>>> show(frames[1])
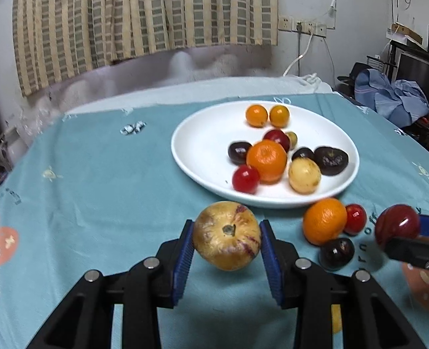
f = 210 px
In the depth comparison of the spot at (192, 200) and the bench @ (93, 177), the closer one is the spot at (192, 200).
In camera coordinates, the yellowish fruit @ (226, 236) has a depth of 10 cm.
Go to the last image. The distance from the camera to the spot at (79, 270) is 15 cm.
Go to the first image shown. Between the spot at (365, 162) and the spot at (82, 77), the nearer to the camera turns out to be the spot at (365, 162).
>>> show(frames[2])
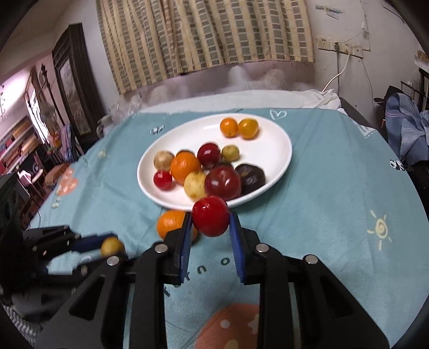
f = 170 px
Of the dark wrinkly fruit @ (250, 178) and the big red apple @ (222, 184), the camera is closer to the big red apple.
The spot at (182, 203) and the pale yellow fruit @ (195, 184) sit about 4 cm from each other.
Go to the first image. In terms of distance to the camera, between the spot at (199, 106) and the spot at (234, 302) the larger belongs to the spot at (199, 106).
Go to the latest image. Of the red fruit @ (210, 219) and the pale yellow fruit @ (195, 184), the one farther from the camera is the pale yellow fruit.
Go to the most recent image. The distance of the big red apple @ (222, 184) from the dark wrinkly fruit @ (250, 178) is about 4 cm.
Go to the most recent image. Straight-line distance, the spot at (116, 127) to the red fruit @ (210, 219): 64 cm.
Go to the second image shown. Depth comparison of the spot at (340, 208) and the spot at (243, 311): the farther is the spot at (340, 208).
